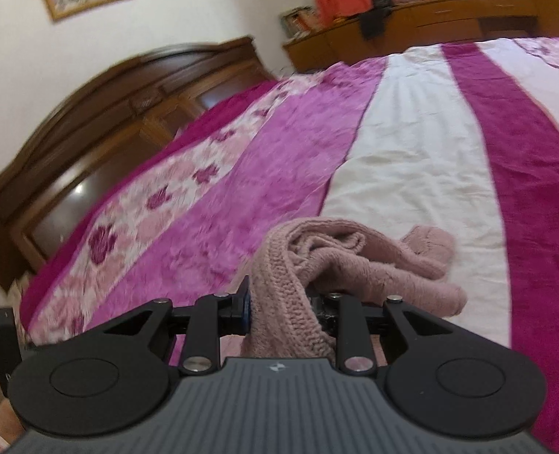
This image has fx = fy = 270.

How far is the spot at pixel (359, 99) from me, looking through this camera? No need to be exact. Looks like 80cm.
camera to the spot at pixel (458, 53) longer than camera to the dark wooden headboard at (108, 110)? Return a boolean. False
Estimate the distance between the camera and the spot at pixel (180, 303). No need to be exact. Its depth is about 43cm.
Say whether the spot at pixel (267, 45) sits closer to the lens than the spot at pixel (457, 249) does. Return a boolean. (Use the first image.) False
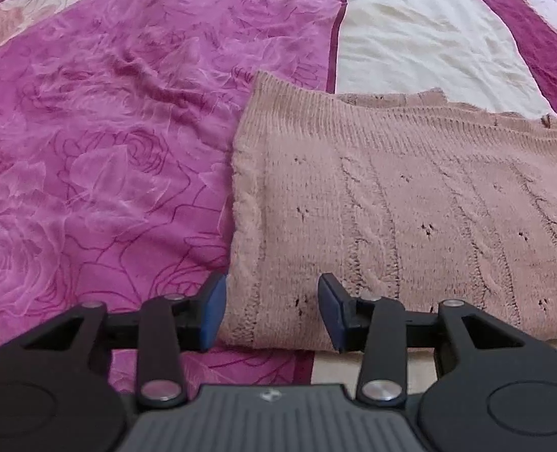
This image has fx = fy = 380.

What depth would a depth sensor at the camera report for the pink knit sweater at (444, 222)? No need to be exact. It's 22cm away.
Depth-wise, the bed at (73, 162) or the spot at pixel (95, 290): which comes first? That's the spot at pixel (95, 290).
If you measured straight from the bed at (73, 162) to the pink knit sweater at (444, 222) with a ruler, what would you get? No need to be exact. approx 26cm
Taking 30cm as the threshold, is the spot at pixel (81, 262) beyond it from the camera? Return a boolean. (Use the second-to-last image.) True
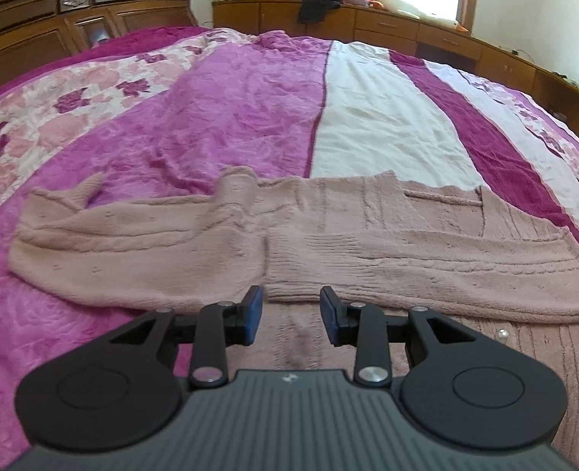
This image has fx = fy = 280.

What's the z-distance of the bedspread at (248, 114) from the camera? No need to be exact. Roughly 47cm.
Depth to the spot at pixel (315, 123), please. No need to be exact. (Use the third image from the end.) Close to 78cm.
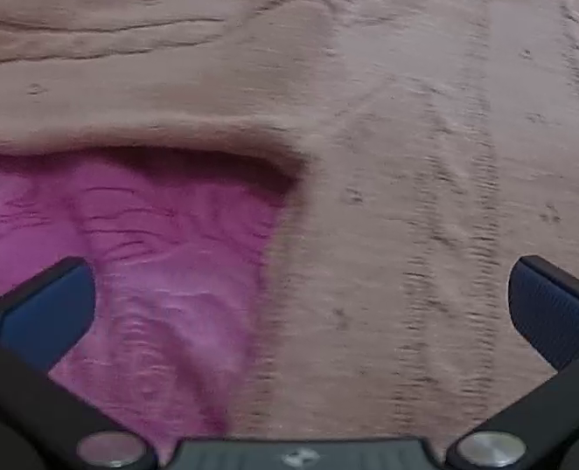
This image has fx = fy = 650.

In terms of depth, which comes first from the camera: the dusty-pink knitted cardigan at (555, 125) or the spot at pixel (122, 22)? The dusty-pink knitted cardigan at (555, 125) is closest.
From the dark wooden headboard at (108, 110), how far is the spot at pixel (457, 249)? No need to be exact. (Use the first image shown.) approx 133cm
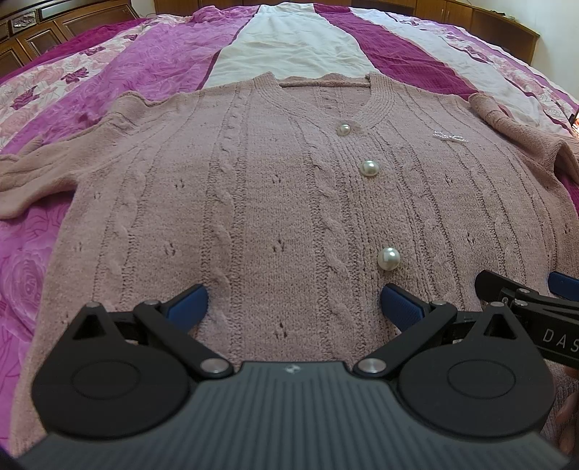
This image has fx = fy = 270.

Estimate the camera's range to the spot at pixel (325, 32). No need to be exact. It's about 57cm away.
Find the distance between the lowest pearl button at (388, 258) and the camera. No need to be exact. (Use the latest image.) The depth is 15cm.
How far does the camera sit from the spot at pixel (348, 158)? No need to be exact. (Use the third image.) Maybe 39cm.
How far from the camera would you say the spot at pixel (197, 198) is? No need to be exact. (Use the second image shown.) Depth: 23cm.
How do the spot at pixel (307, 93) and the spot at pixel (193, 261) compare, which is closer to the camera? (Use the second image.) The spot at pixel (193, 261) is in front.
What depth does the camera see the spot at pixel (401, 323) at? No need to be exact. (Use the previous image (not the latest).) 21cm from the camera.
